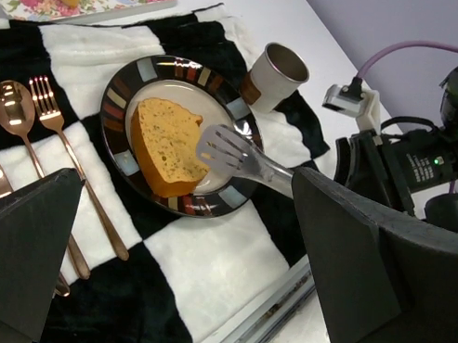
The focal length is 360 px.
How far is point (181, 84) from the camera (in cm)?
49.0
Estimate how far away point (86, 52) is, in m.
0.438
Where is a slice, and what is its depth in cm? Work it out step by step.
Pixel: (163, 128)
Opposite edges: (163, 99), (175, 196)
Span in the image = sqrt((175 - 163)^2 + (196 - 99)^2) = 98 px
Actual span ≈ 11.8 cm
Distance = focal length * actual span / span in the image = 360 * 11.8 / 98 = 43.3 cm
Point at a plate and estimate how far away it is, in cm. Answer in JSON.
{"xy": [180, 80], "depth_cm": 49.0}
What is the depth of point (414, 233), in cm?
7.8
